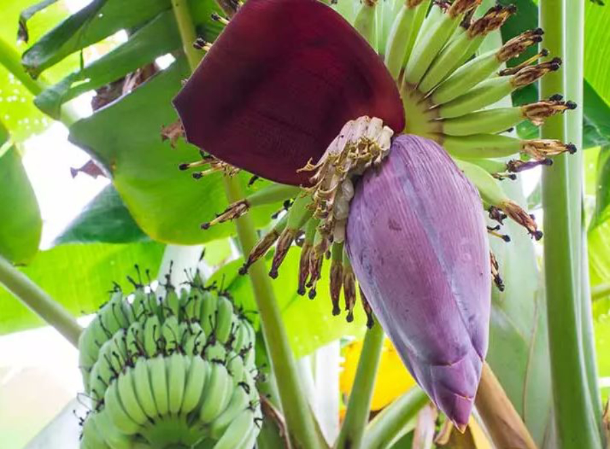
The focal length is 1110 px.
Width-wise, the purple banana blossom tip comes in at 0.103 m.
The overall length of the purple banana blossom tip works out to 0.232 m.
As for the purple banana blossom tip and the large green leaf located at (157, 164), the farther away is the large green leaf.
